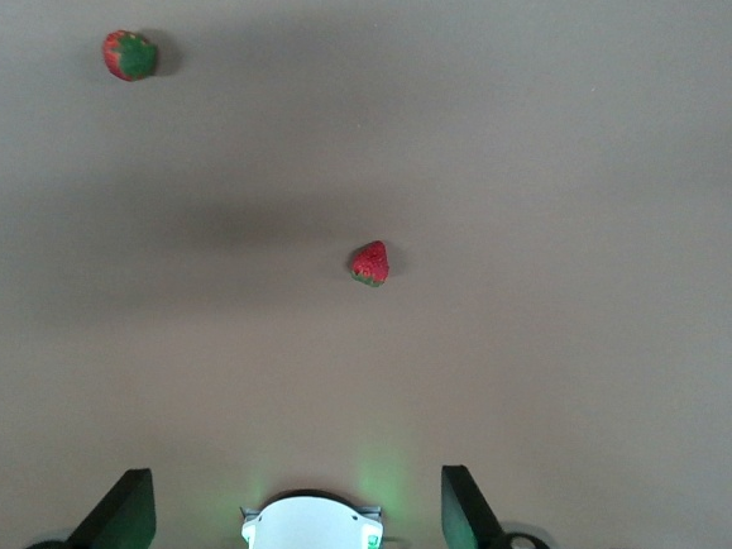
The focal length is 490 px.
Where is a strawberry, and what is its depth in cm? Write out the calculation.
Pixel: (129, 53)
Edge pixels: (104, 55), (156, 55)
Span in the image = 156 − 104 = 52 px
Real span ≈ 3.3 cm
Depth = focal length × real span / span in the image = 490 × 3.3 / 52 = 31.1 cm
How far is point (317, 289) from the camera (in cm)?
45.0
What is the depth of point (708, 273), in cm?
42.0
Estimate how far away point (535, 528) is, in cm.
65.5
